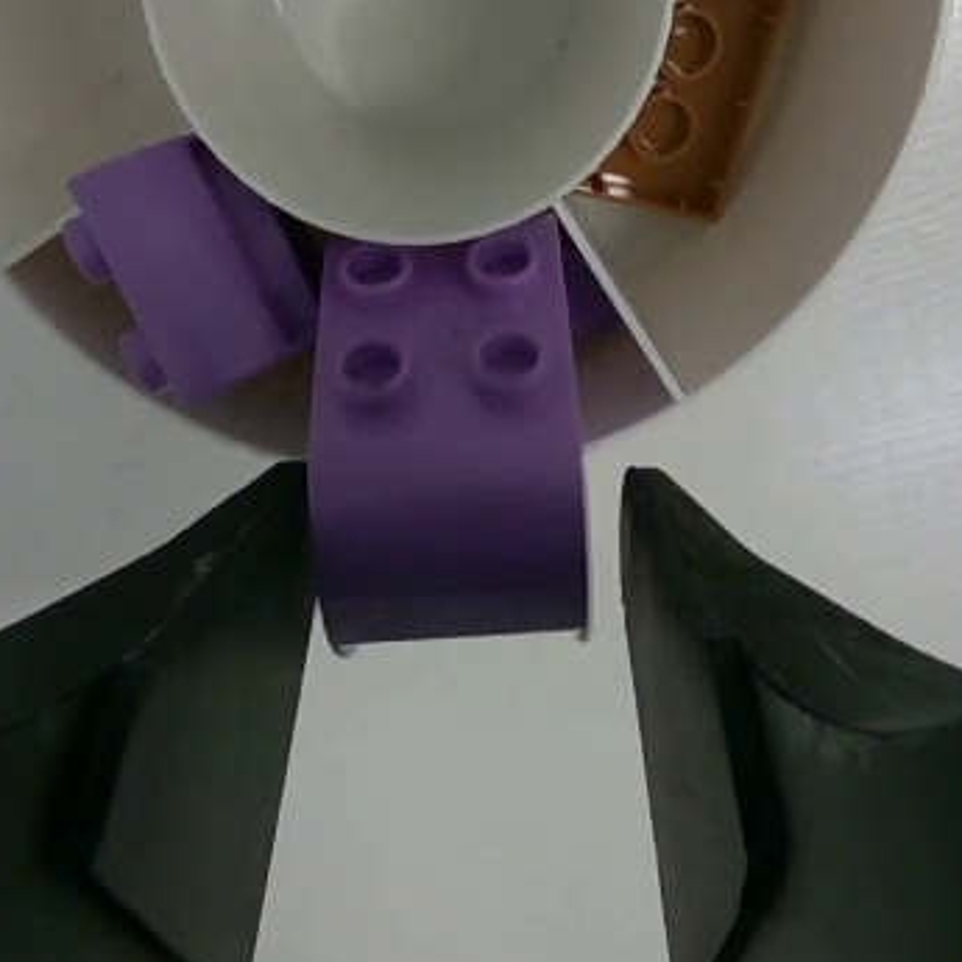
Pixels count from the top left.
lateral gap to the orange brick seen at 720,32 (cm; use signs: + is right) = 4.3
TCP to the orange brick seen at 720,32 along tool axis (cm) = 8.5
the purple brick seen at 447,436 from gripper fingertips (cm) = 2.2
